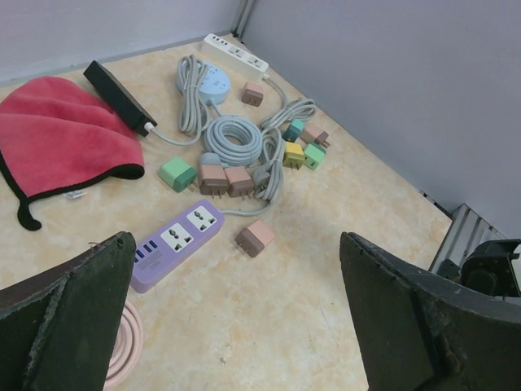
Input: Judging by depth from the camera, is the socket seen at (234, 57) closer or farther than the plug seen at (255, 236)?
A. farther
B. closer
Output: A
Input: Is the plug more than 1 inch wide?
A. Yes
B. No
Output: A
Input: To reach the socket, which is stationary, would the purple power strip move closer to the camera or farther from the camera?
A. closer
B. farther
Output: B
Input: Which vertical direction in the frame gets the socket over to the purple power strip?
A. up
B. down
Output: B
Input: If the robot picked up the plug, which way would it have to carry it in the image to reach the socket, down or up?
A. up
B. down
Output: A
